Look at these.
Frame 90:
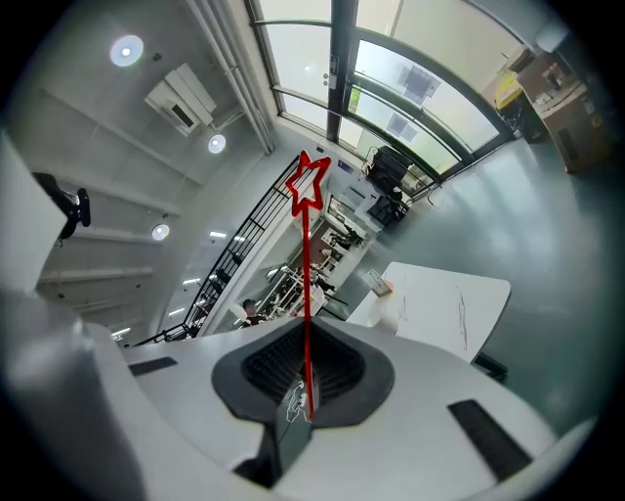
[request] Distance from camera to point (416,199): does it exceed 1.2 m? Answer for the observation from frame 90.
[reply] Yes
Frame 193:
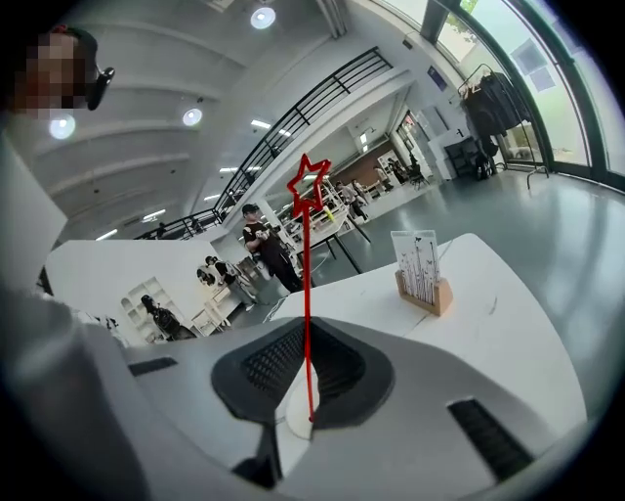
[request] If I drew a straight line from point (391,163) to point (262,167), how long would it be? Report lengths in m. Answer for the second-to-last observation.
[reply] 4.28
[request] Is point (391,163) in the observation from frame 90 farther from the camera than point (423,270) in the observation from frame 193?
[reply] Yes
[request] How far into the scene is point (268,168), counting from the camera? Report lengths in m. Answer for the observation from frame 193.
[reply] 3.90
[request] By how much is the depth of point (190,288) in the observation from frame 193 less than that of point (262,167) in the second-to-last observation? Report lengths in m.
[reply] 1.89
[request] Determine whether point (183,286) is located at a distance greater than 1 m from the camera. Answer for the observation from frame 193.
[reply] Yes
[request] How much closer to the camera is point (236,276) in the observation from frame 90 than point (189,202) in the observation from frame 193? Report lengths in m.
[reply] 1.96
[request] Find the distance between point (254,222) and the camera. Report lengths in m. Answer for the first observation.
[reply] 4.61
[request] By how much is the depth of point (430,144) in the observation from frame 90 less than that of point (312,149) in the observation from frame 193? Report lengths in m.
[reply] 1.61
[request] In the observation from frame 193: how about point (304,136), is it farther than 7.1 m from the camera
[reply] No
